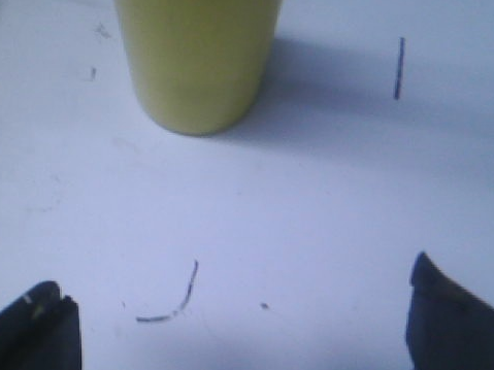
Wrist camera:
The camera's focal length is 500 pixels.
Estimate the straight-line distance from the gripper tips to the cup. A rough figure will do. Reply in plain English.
Estimated at 9 cm.
